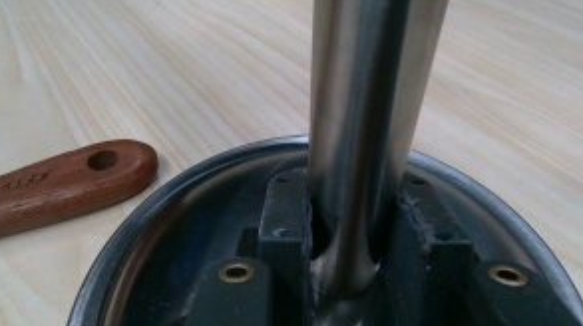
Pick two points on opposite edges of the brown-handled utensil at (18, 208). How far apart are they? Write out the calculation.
Physical size ≈ 1.9 cm
Opposite edges: (8, 174), (25, 229)
Size in pixels = √((25 - 8)² + (229 - 174)²) = 58 px
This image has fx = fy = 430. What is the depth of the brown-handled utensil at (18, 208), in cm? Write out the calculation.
Depth = focal length · physical size / size in pixels = 430 · 1.9 / 58 = 14.1 cm
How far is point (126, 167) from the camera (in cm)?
14.9
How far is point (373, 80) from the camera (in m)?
0.063
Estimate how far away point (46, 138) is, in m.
0.174
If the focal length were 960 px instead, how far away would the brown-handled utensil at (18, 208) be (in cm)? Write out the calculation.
Depth = focal length · physical size / size in pixels = 960 · 1.9 / 58 = 31.4 cm
